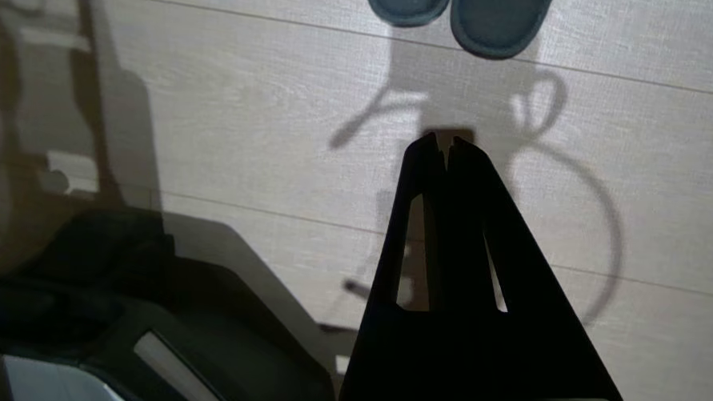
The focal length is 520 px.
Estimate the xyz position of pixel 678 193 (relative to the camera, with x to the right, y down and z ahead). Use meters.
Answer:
(0.304, -0.006, 0.459)

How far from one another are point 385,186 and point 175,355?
0.781ft

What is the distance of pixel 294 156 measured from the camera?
52.5 centimetres

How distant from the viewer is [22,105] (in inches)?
22.21

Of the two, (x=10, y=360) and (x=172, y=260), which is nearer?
(x=10, y=360)

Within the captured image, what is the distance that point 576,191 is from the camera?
18.84 inches

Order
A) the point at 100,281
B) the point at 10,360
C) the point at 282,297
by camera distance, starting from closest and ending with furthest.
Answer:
the point at 10,360 → the point at 100,281 → the point at 282,297

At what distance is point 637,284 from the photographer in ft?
1.635

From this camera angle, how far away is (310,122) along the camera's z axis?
0.509 m

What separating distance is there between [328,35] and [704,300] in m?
0.452

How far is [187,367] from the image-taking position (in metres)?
0.393

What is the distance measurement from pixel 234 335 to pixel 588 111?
43.0cm

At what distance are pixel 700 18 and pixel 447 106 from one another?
9.04 inches

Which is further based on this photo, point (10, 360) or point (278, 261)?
point (278, 261)

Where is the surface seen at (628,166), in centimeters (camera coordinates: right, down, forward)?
(25.5, -3.1, 46.0)

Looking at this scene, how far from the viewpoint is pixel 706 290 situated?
0.486m

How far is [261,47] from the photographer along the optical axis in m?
0.493

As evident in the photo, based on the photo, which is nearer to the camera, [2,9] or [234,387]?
[234,387]

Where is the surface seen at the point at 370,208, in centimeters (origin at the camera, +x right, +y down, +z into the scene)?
(1.6, 0.7, 52.8)

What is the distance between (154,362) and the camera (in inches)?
14.64

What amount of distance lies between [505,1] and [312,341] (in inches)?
16.19

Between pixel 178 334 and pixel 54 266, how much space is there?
0.146 metres

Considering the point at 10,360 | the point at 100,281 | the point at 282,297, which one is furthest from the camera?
the point at 282,297
